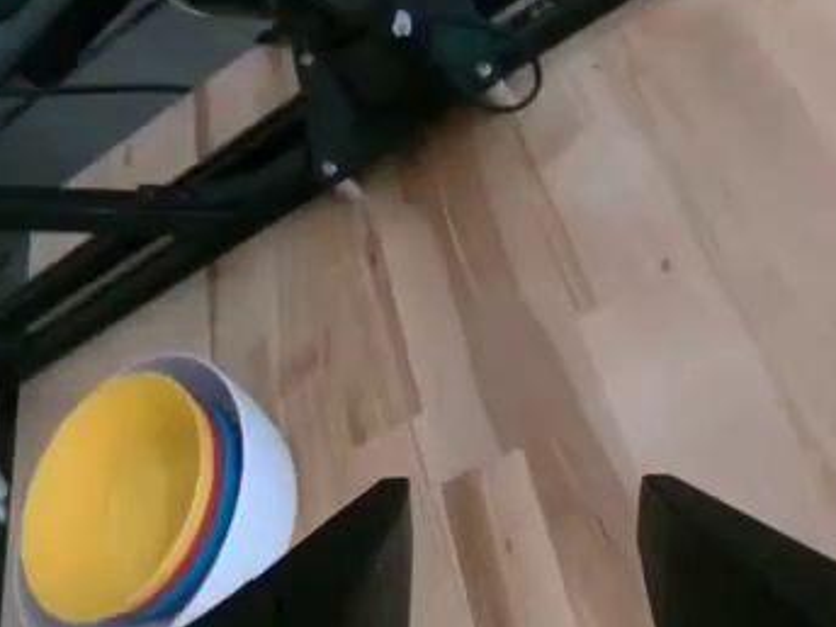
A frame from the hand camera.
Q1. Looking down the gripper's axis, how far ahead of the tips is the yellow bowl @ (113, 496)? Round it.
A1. 0.25 m

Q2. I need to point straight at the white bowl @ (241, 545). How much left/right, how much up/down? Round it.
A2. left: 0.11 m, down: 0.14 m

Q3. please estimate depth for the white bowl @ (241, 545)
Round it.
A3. 0.35 m

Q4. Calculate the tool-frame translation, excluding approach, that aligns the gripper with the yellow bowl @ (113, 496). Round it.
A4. left: 0.19 m, down: 0.14 m

